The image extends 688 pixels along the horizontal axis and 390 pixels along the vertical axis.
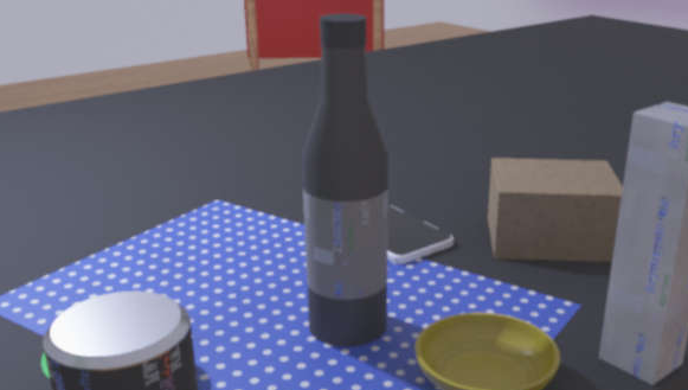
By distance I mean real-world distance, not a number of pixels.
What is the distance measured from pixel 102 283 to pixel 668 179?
45.6 centimetres

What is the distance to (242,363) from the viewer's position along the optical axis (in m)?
0.55

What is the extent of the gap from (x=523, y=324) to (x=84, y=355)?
0.31 metres

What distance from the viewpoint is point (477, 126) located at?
107.1 cm

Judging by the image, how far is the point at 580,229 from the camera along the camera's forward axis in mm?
671

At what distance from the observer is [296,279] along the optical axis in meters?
0.66

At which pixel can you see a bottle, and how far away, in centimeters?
[346,196], 51.8 centimeters

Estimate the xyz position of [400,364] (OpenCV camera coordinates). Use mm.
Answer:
(40, 120, 540)

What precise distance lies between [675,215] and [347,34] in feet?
0.77

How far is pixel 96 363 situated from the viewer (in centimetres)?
34.1

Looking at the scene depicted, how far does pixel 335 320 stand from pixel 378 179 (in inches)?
4.32

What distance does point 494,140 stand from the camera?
101.1 centimetres

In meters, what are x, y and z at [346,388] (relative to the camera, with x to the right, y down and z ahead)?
(0.002, 0.130, 0.516)

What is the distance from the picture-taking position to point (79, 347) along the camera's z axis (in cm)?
34.9

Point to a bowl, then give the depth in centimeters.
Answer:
(487, 357), 53.8 centimeters

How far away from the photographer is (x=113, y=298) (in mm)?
390

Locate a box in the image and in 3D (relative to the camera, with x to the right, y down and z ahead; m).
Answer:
[661,237], at (0.201, 0.027, 0.477)
